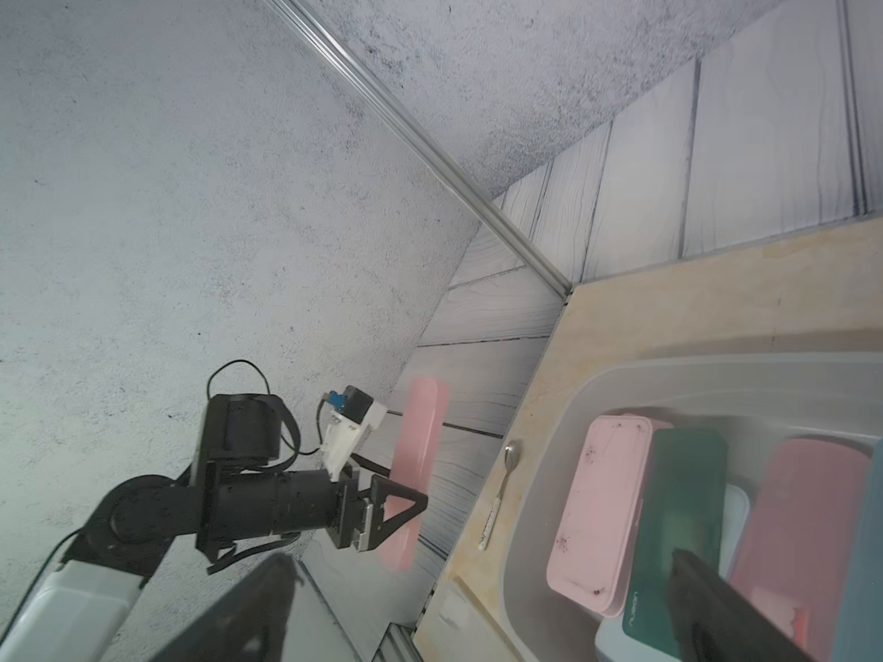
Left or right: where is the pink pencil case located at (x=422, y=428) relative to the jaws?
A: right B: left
B

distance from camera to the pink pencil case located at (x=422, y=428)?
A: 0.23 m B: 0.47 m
B

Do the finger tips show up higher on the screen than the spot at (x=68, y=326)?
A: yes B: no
B

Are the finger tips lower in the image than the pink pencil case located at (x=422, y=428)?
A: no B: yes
B

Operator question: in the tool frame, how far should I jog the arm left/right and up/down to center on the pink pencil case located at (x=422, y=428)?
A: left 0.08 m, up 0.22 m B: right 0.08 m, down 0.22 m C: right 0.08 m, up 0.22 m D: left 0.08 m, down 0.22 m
D

